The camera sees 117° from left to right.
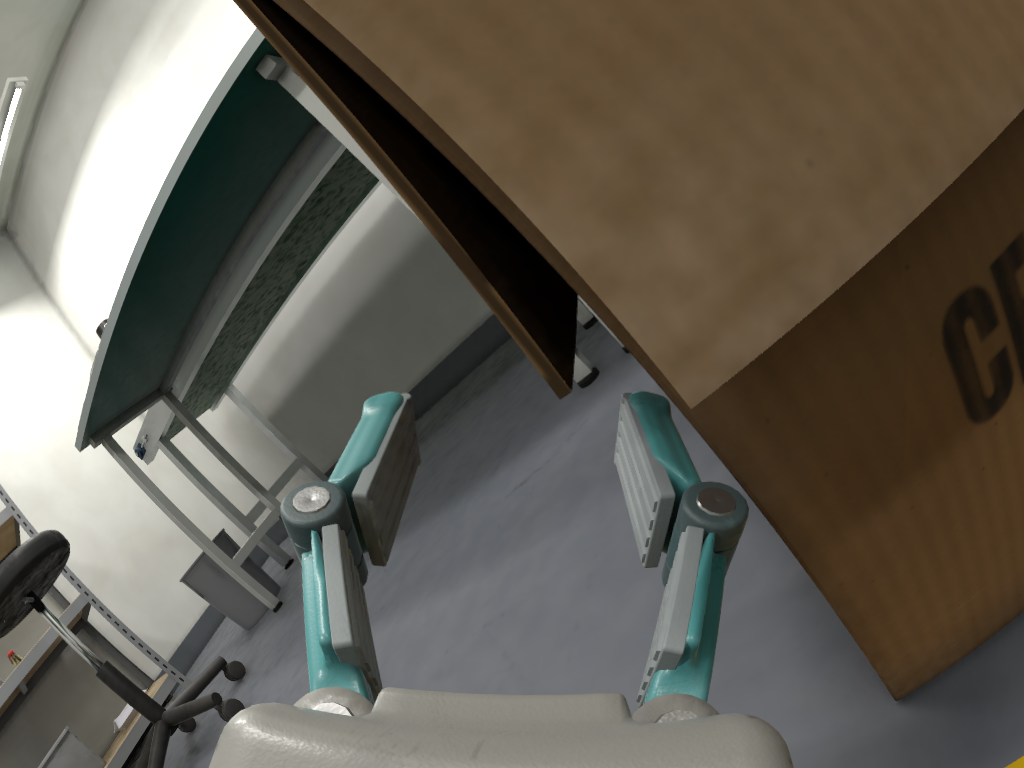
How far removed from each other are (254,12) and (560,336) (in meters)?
0.11

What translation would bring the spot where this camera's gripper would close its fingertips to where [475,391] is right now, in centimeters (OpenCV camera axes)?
(-10.6, 0.3, 130.1)

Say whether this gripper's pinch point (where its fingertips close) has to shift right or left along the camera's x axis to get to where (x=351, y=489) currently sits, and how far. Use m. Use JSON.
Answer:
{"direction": "left", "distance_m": 0.037}

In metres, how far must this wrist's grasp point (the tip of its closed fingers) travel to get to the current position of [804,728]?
0.20

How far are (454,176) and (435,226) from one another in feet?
0.14

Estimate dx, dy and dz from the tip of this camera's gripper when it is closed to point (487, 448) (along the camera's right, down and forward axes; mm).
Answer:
(-46, 100, 780)

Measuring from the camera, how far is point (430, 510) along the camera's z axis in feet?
2.90

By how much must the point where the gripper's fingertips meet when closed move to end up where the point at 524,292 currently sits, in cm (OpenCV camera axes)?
(0.2, -4.1, -1.5)

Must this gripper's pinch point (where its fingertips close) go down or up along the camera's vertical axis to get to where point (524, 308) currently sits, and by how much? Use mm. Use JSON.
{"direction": "up", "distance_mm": 35}

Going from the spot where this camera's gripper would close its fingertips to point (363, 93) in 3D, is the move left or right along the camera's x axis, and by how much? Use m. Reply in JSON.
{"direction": "left", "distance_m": 0.038}

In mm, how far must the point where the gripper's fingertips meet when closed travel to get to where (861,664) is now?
203

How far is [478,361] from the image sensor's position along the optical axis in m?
1.76

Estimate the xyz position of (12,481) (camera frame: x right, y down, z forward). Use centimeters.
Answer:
(-226.3, 44.2, 144.1)

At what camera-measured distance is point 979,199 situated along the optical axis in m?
0.07

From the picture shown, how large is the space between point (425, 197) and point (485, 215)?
0.04 m

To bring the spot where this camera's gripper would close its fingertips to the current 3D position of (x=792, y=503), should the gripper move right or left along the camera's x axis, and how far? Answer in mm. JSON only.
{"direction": "right", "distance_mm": 67}

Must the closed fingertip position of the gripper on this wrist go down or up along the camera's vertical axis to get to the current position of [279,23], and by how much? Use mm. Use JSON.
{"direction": "up", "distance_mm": 101}

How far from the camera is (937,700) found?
126mm

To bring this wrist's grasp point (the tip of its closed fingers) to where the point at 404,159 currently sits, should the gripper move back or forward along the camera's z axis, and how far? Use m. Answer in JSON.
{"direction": "back", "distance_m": 0.035}

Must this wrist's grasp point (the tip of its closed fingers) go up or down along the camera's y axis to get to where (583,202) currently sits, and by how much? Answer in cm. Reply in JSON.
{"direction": "up", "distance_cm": 4.5}
